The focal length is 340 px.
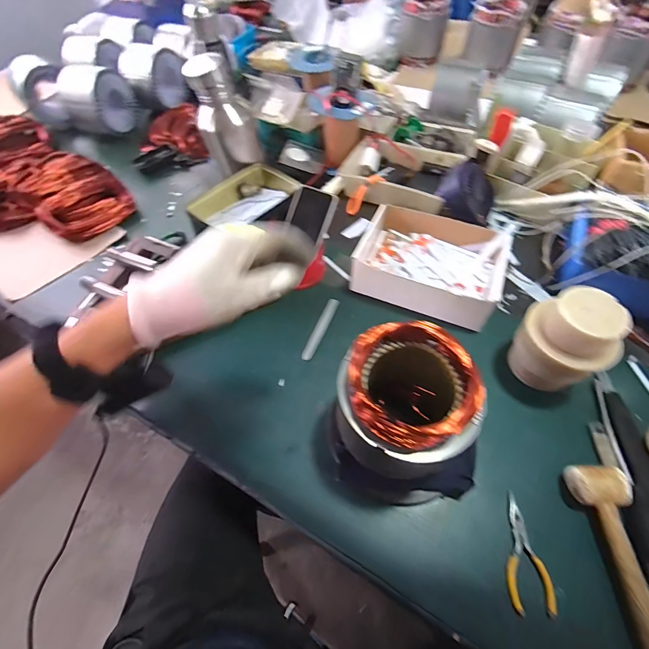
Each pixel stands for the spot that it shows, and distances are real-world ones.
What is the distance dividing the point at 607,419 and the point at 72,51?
162.6cm

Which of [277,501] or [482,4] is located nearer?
[277,501]

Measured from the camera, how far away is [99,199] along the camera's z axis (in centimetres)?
79.2

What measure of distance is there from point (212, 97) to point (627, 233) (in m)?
0.80

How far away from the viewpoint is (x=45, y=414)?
28.0cm

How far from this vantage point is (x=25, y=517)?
1.12 m

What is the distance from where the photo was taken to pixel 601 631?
0.37 metres

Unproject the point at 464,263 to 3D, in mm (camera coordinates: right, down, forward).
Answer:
(261, -114, 638)

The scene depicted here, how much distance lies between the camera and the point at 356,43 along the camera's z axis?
1.21 m

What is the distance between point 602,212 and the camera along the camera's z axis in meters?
0.62

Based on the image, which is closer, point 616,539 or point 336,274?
point 616,539

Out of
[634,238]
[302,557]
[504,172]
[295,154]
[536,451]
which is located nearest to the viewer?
[536,451]

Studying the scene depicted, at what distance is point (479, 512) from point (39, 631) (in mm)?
1283

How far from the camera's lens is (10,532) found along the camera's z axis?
1086 millimetres

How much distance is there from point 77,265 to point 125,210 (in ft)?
0.55

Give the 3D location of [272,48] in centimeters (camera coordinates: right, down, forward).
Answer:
(-17.5, -93.4, 115.9)

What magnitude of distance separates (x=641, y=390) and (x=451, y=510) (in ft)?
1.20

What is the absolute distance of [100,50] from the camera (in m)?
1.01

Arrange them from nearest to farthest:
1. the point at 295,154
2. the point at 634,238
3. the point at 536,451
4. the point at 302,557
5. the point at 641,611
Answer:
the point at 641,611
the point at 536,451
the point at 634,238
the point at 295,154
the point at 302,557

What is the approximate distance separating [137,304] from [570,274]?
2.228 ft

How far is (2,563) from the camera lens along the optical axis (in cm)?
106.9

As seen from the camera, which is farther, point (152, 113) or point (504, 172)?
point (152, 113)

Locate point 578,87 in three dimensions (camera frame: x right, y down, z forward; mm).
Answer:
(569, -531, 766)
